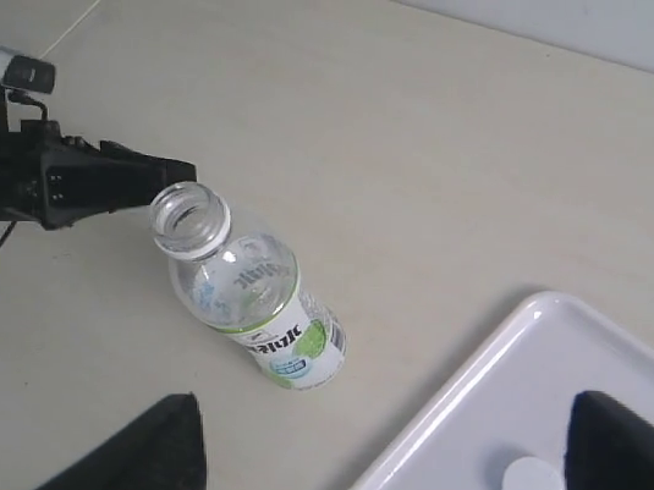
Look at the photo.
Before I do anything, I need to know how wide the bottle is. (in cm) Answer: 6.9 cm
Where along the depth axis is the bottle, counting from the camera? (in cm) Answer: 34.9 cm
